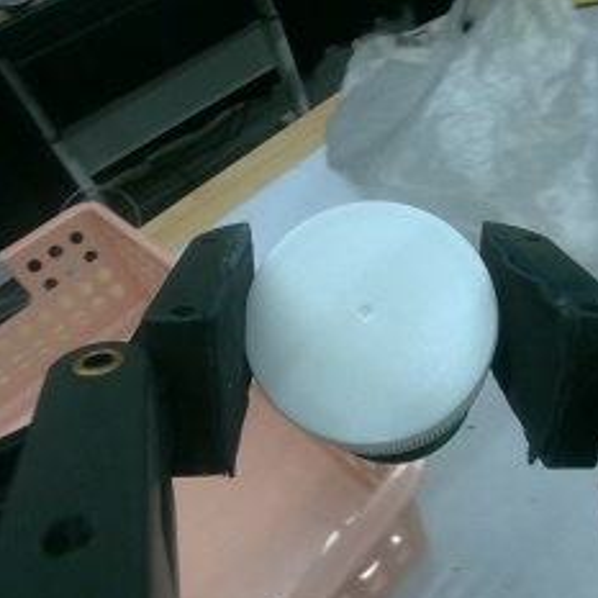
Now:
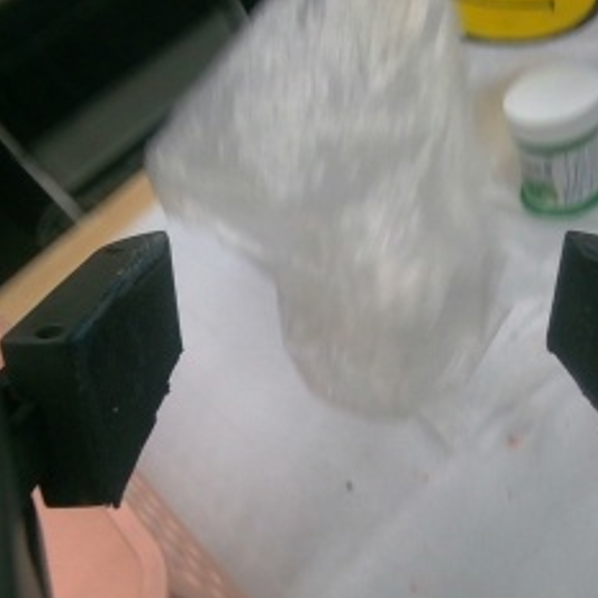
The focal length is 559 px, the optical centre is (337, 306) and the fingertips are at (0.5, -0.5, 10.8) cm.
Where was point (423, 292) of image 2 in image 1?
[596, 242]
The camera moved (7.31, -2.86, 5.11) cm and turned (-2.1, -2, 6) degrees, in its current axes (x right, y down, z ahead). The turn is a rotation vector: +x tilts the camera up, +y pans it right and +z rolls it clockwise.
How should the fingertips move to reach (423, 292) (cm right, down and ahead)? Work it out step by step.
In image 1: (596, 242)
Lens distortion: small
Without the rotation = (596, 242) rotated by (2.1, 2, -6) degrees = (612, 191)
Shift in x = 612 - 423 = 189 px
Pixels from centre = 612 - 337 = 275 px
Depth = (focal length × move right - pixels from centre × move ahead) / shift = (559 × 7.31 - 275 × 5.11) / 189 = (4086.29 - 1405.25) / 189 = 2681.04 / 189 = 14.2 cm
Right of the camera = (x - centre x) × depth / focal length = (423 - 337) × 14.2 / 559 = 2.2 cm
Down from the camera = (y - centre y) × depth / focal length = (292 - 306) × 14.2 / 559 = -0.4 cm
From the fingertips = (right, down, depth) - fingertips = (2.2, -0.4, 14.2) - (0.5, -0.5, 10.8) = (1.7, 0.1, 3.4) cm
Between the fingers? no
